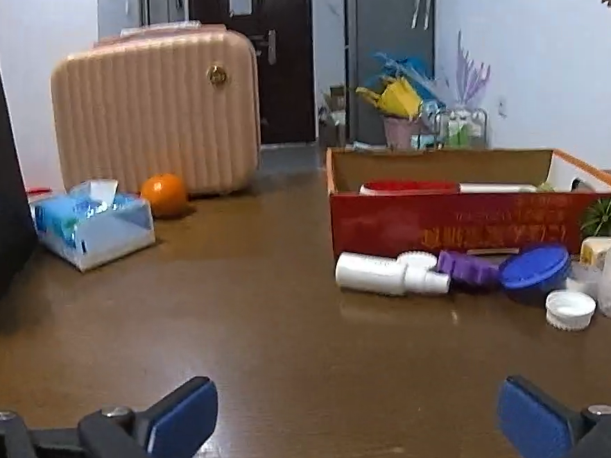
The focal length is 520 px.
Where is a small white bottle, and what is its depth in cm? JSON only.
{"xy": [356, 273], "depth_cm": 44.3}
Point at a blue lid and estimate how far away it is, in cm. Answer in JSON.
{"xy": [534, 266], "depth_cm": 42.8}
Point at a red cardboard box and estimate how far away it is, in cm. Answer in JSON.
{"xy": [584, 204], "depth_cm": 49.9}
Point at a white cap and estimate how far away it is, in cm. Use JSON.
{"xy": [569, 307], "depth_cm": 38.9}
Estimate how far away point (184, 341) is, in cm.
37.9
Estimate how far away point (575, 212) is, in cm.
50.2
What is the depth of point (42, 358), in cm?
34.8
